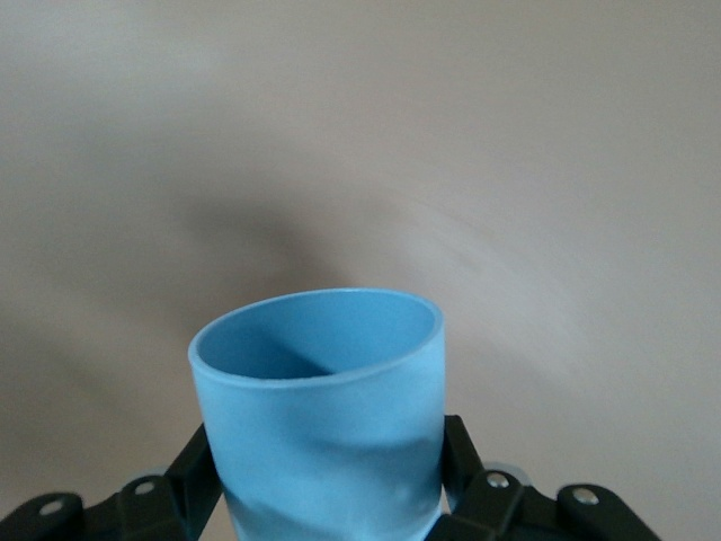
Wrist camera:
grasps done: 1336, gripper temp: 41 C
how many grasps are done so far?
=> 1336 grasps are done so far.
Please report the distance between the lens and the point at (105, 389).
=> 287 millimeters
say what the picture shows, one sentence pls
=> A light blue cup sits between the two black jaws of a gripper, with a plain greyish-beige surface behind it.
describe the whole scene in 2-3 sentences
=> A plain light blue cup with an open round top is between two black gripper fingers at the bottom of the view. The fingers have visible screws at their joints. Behind it is a bare greyish-beige surface with soft, blurry shadows and lighter patches.
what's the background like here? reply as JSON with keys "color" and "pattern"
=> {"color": "greyish beige", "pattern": "plain with soft shadows"}
